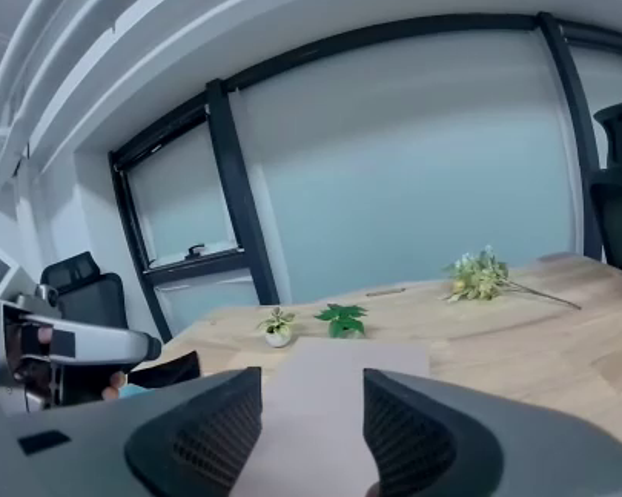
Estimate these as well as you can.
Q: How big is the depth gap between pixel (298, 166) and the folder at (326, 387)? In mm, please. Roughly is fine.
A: 757
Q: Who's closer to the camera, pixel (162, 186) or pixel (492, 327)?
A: pixel (492, 327)
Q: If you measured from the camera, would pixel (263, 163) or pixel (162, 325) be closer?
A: pixel (263, 163)
